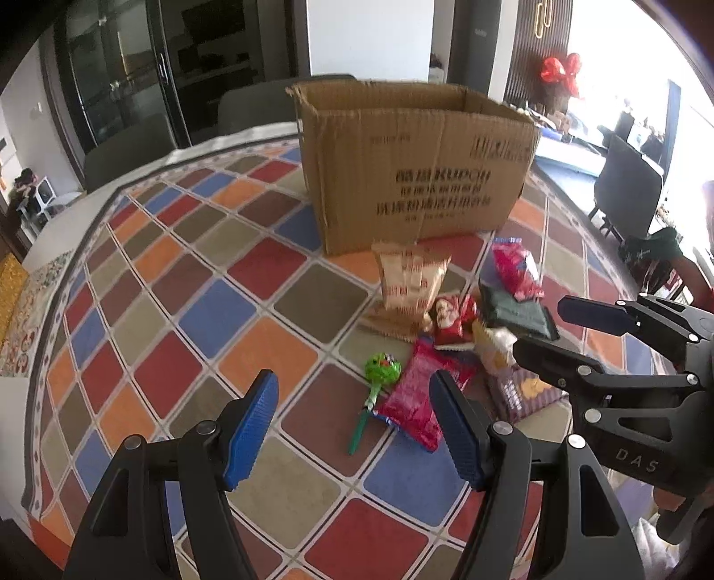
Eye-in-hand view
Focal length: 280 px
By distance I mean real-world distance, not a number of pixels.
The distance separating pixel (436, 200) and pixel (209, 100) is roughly 336.1 cm.
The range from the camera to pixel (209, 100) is 213.6 cm.
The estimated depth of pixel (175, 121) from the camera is 100.5 cm.
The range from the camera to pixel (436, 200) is 24.3 cm.
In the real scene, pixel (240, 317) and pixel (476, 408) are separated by 21.8 cm, point to point.
